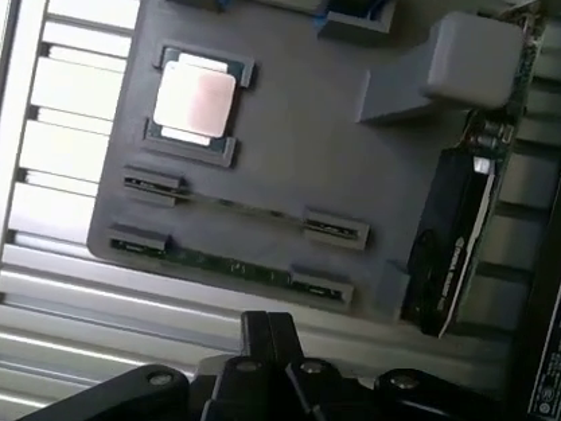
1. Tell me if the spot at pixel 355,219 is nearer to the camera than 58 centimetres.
Yes
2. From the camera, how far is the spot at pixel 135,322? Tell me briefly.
Roughly 34.0 centimetres.
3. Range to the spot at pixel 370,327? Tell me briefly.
Roughly 34.6 centimetres from the viewpoint.
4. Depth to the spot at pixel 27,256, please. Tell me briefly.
32.7 centimetres, roughly.
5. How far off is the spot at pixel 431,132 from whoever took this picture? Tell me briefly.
Around 32.6 centimetres.
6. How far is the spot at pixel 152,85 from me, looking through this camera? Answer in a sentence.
It's about 31.2 centimetres away.
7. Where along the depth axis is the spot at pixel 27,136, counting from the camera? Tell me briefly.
Depth: 31.8 centimetres.
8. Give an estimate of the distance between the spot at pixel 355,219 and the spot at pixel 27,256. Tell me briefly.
Best guess: 20.9 centimetres.
